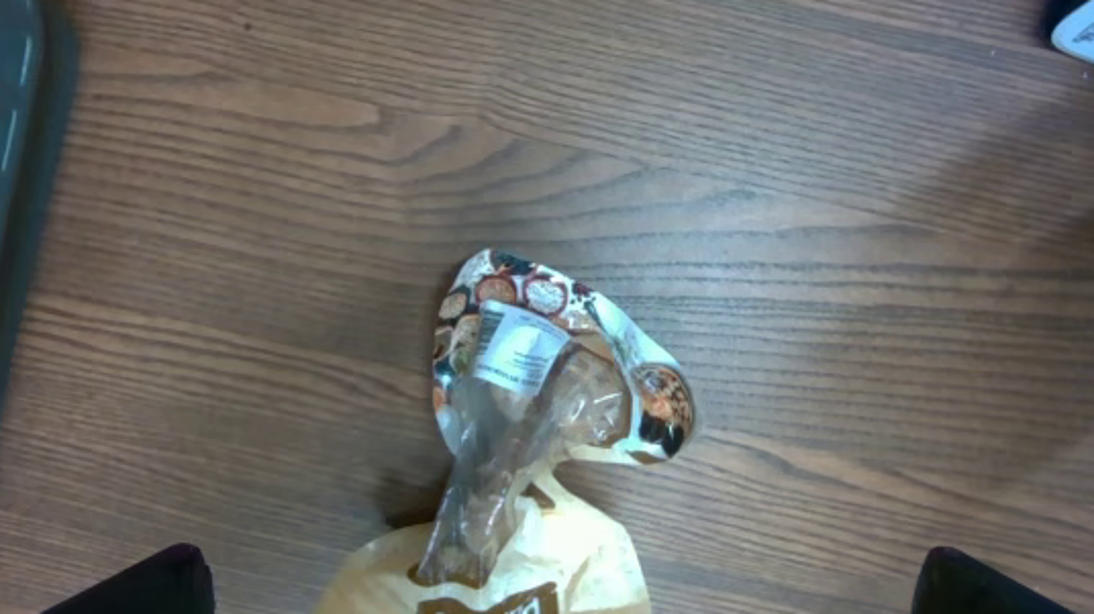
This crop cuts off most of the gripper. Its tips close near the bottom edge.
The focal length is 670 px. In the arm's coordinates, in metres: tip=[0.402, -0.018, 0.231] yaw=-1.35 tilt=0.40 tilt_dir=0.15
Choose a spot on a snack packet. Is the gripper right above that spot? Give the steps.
Snack packet: pixel (482, 606)
Spot straight below the gripper: (535, 404)
Error right in the image ≈ -0.022 m
Error up in the image ≈ -0.088 m
Image right, in the arm's axes = (cos(yaw), sin(yaw)) = (cos(-1.35), sin(-1.35)) = (0.219, -0.976)
Image up, in the arm's axes = (-sin(yaw), cos(yaw)) = (0.976, 0.219)
Move = error right × image right + error up × image up = -0.022 × (0.219, -0.976) + (-0.088) × (0.976, 0.219) = (-0.091, 0.002) m
New position = tip + move = (0.402, -0.018) + (-0.091, 0.002) = (0.311, -0.016) m
Length of the move = √((-0.091)² + 0.002²) = 0.091 m
Lined up (within 0.02 m)? 0.091 ≥ 0.02, so no
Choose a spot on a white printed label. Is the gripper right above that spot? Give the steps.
White printed label: pixel (519, 345)
Spot straight below the gripper: (535, 404)
Error right in the image ≈ -0.008 m
Error up in the image ≈ 0.025 m
Image right, in the arm's axes = (cos(yaw), sin(yaw)) = (cos(-1.35), sin(-1.35)) = (0.219, -0.976)
Image up, in the arm's axes = (-sin(yaw), cos(yaw)) = (0.976, 0.219)
Move = error right × image right + error up × image up = -0.008 × (0.219, -0.976) + 0.025 × (0.976, 0.219) = (0.023, 0.013) m
New position = tip + move = (0.402, -0.018) + (0.023, 0.013) = (0.425, -0.005) m
Length of the move = √(0.023² + 0.013²) = 0.026 m
Lined up (within 0.02 m)? 0.026 ≥ 0.02, so no
